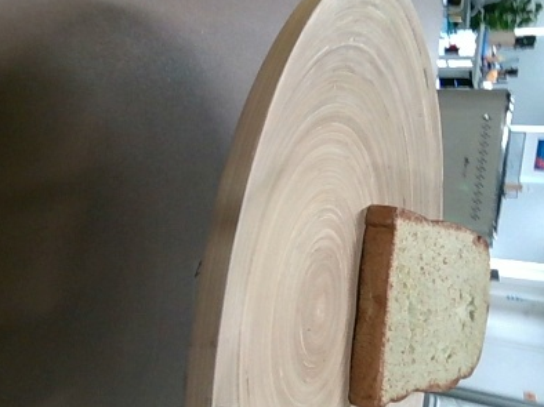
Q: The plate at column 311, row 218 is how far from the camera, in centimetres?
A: about 23.5 centimetres
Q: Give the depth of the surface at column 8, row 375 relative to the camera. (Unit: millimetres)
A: about 187 millimetres
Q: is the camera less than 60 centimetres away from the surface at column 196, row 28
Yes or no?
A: yes
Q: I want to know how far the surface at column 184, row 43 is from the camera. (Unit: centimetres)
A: about 28.3 centimetres
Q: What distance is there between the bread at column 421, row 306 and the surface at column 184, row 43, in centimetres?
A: about 19.8 centimetres
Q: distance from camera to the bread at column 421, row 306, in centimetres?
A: about 31.3 centimetres
